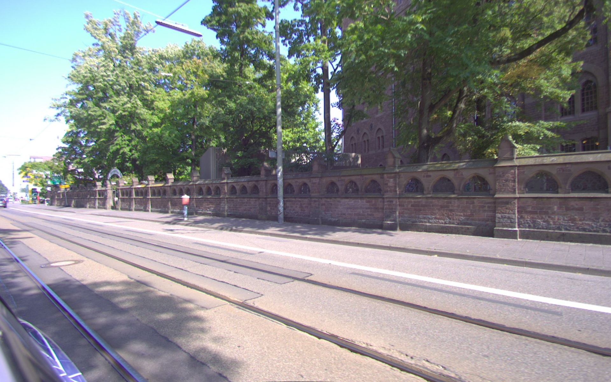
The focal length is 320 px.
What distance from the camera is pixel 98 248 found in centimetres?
883

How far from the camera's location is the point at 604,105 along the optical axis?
1900 cm

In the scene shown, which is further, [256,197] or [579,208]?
[256,197]

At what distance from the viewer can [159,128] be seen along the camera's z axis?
31.9m

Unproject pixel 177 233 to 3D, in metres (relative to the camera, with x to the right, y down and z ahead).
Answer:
(-4.90, 1.69, 12.57)

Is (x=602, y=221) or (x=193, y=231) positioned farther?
(x=193, y=231)

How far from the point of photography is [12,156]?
47.0 metres

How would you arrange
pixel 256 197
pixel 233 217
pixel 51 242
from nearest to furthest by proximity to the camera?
1. pixel 51 242
2. pixel 256 197
3. pixel 233 217

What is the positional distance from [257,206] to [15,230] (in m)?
11.2

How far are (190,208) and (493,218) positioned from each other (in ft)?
56.3

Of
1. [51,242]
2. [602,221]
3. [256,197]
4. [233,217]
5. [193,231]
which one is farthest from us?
[233,217]

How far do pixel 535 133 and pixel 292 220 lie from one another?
1222cm

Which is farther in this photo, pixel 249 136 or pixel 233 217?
pixel 249 136

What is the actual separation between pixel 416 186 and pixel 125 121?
35.0 meters

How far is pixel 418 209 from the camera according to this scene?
1065 centimetres

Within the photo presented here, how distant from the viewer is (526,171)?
8646 millimetres

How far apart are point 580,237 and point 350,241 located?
18.6ft

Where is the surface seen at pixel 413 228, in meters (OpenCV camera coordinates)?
(3.83, 1.25, 10.75)

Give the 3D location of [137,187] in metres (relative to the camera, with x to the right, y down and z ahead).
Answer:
(-14.04, -0.25, 27.36)

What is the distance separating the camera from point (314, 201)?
536 inches

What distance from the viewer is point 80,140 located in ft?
139

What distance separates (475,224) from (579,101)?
17866 mm

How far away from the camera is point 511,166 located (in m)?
8.81
